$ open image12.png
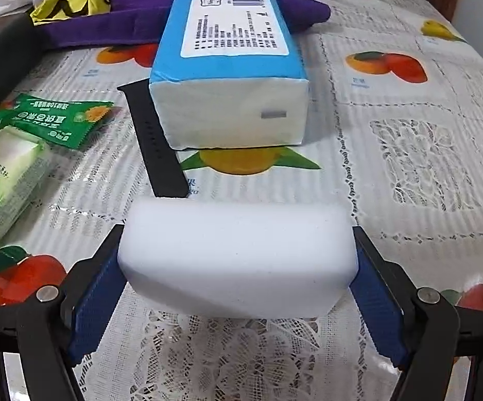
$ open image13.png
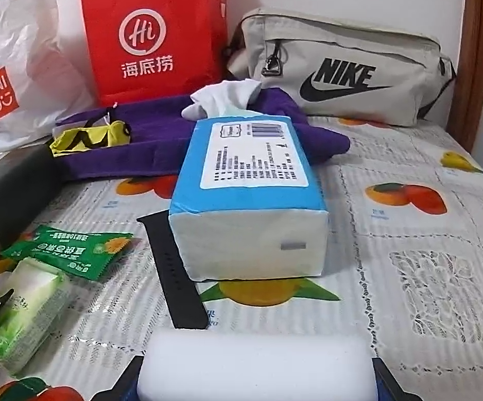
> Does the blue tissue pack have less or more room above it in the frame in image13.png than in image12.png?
more
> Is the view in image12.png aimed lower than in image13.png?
yes
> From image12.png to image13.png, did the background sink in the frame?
yes
